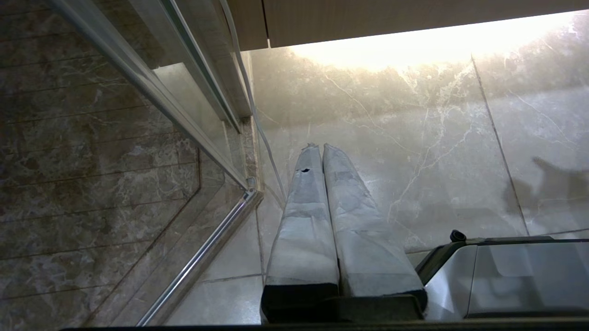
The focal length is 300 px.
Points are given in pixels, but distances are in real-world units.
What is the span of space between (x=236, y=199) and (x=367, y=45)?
1.661ft

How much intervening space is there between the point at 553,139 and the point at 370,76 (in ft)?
1.479

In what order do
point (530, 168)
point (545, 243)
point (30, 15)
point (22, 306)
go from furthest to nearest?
point (30, 15) → point (530, 168) → point (22, 306) → point (545, 243)

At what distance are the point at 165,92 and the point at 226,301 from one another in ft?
1.657

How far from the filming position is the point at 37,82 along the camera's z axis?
2.459ft

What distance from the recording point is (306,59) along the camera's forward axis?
760 mm

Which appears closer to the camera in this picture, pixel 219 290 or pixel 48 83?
pixel 219 290

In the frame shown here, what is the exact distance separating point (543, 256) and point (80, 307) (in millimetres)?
819

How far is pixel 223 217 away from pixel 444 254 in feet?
1.358

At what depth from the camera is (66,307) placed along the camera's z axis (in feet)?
2.009

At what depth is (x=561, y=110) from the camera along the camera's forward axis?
71.5cm

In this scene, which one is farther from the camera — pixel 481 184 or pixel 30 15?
pixel 30 15

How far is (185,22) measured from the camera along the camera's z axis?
345 mm

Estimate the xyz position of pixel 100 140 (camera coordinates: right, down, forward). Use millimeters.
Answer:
(-452, -74, 701)

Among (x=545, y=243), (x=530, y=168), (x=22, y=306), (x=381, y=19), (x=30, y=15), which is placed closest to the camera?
(x=545, y=243)

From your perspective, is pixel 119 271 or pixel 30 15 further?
pixel 30 15

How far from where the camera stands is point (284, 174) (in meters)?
0.691

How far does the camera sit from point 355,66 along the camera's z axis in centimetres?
75.4

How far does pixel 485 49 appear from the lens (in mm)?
759

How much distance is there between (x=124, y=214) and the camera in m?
0.653

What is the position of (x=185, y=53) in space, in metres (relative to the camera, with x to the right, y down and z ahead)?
(-0.131, -0.144, 0.361)

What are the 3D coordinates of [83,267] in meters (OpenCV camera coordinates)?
(-0.440, 0.200, 0.630)

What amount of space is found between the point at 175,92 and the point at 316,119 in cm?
47.6
